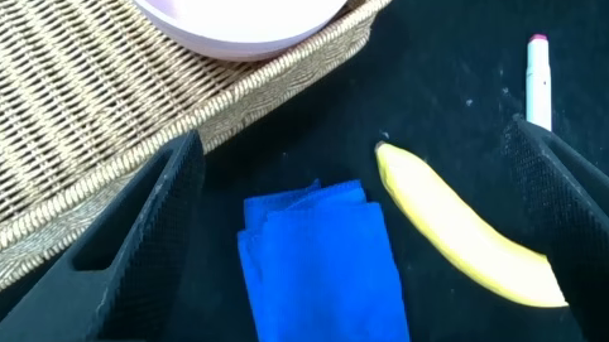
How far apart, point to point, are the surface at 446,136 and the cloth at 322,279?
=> It comes to 5.9 inches.
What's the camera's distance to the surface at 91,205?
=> It's roughly 8.7 inches from the lens.
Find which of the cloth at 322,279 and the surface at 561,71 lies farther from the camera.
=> The farther one is the surface at 561,71.
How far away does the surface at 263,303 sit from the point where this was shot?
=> Maybe 9.4 inches.
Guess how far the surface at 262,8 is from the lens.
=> About 11.1 inches from the camera.
